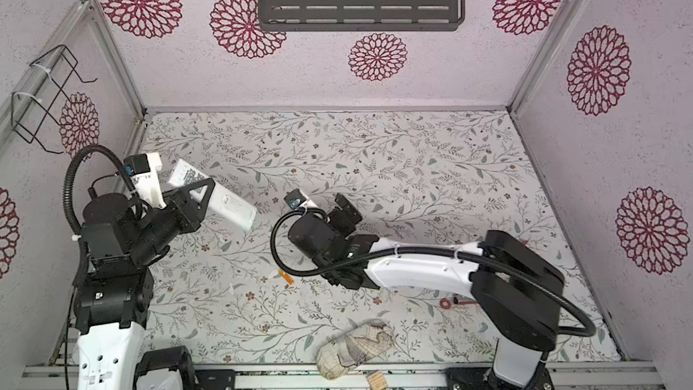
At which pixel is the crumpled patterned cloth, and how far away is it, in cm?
(357, 344), 77.6 cm
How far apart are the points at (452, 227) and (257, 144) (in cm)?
57.2
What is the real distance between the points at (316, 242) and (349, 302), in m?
0.284
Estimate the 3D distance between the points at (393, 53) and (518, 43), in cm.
34.6
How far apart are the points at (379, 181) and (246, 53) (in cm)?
51.9
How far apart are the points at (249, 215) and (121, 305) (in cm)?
28.0
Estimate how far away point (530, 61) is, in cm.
114.5
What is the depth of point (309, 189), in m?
1.053
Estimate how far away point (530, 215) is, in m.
1.000
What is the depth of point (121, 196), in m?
0.537
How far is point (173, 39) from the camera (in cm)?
108.6
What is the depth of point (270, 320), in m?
0.841
